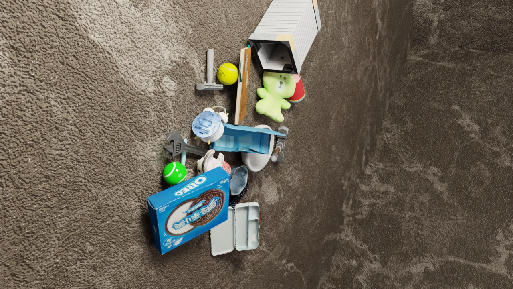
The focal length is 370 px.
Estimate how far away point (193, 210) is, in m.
1.038
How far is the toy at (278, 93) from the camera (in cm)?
135.3
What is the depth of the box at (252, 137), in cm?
119.5
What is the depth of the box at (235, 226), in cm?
134.2
